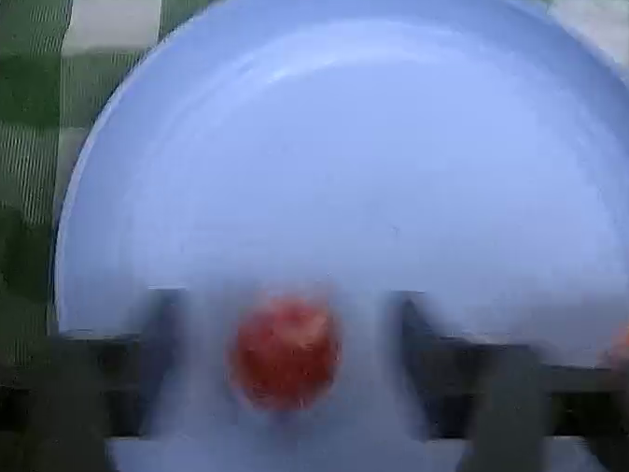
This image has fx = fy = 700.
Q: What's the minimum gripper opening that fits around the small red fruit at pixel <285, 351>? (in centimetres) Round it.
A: 3 cm
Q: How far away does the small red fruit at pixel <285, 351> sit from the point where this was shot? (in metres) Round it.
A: 0.17 m
